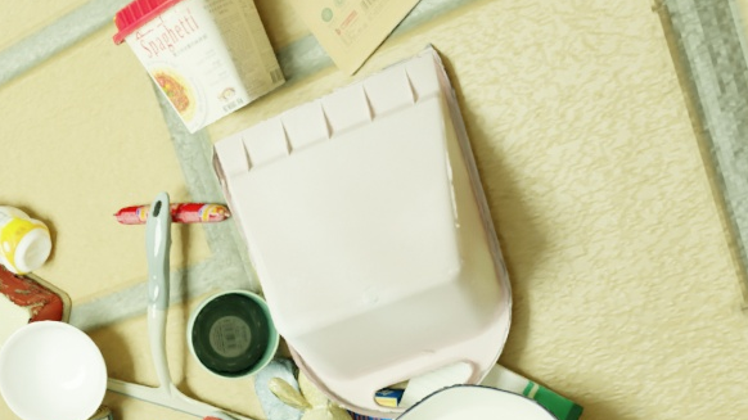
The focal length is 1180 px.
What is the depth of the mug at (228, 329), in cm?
112.2
